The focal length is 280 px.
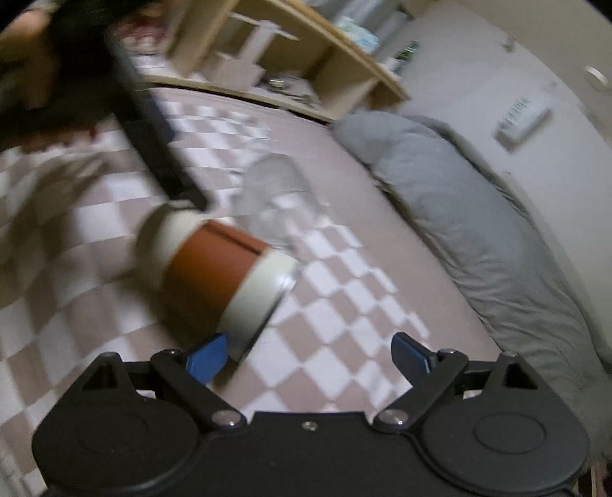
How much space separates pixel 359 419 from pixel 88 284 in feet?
0.62

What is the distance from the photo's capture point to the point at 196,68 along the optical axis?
530 millimetres

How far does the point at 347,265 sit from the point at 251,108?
0.55 meters

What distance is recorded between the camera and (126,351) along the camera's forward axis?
0.14m

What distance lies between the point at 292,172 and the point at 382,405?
243 millimetres

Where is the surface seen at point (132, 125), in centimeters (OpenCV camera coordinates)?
(-8.8, -6.9, 10.7)

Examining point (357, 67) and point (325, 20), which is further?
point (357, 67)

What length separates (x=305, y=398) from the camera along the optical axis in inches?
8.01

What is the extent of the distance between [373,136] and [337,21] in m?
0.47

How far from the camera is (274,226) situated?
0.29 m

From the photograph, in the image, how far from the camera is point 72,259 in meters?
0.15

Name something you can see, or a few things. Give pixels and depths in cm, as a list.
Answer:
- brown sleeve (217,267): 14.6 cm

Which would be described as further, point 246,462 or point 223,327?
point 223,327

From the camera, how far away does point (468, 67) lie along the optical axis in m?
0.93

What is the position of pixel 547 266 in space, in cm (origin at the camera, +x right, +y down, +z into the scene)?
(94.7, 0.5, 85.6)

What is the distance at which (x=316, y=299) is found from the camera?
0.932 feet

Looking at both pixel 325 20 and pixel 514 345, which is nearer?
pixel 325 20

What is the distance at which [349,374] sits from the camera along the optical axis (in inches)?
9.63
